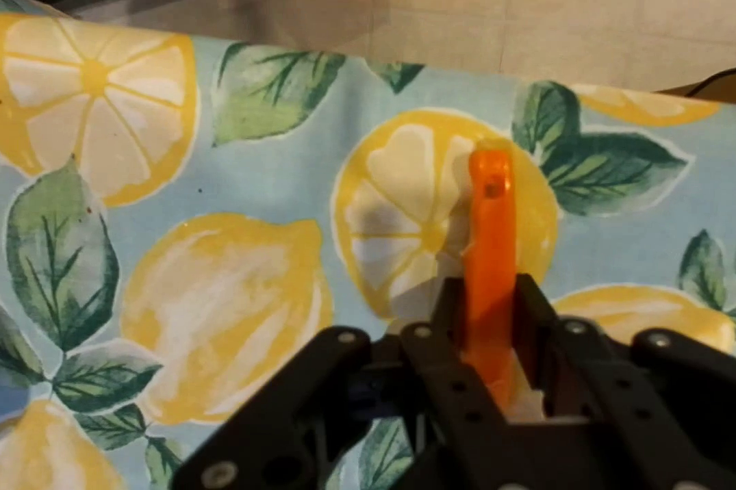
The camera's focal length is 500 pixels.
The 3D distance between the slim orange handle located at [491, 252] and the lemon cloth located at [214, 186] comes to 3.6 in.
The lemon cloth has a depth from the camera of 6.5 in.
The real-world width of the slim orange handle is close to 0.6 in.
